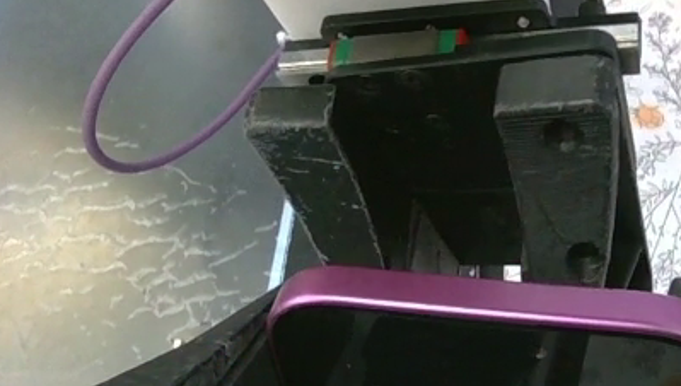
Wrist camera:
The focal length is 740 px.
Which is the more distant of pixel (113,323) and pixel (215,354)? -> Pixel (113,323).
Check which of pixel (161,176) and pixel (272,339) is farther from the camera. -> Pixel (161,176).
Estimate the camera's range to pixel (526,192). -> Approx. 14.7 cm.
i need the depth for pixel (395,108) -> Approx. 16.2 cm.
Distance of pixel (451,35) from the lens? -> Approx. 15.0 cm.
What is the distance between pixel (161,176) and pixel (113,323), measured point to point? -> Approx. 11.3 cm.
